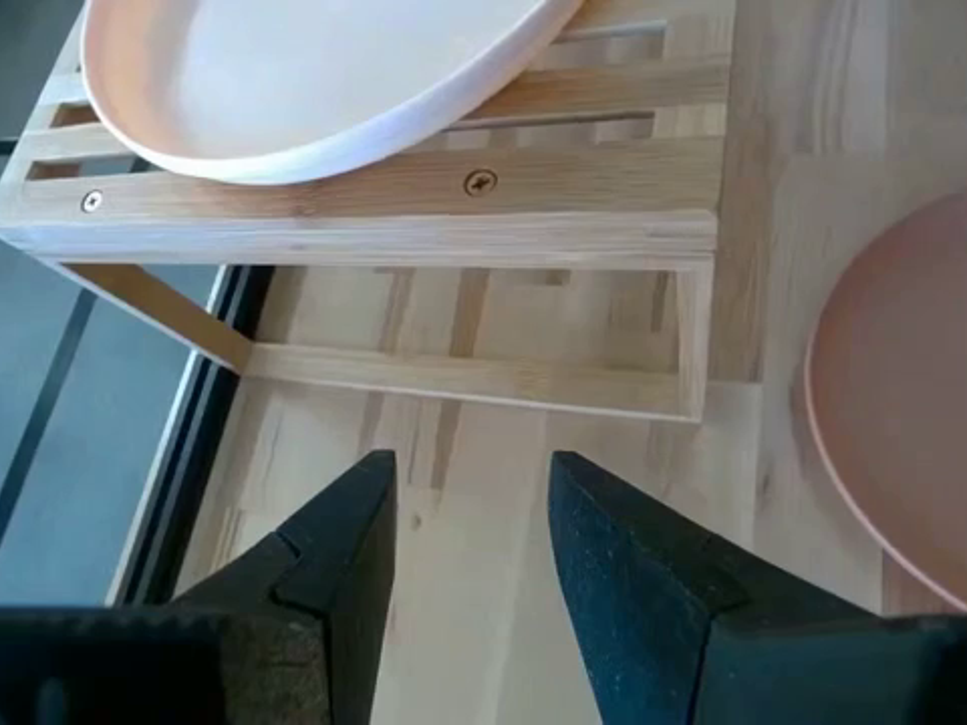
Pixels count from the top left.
pale pink round plate pixel ... (x=297, y=73)
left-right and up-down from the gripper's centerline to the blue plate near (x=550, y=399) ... not in the image
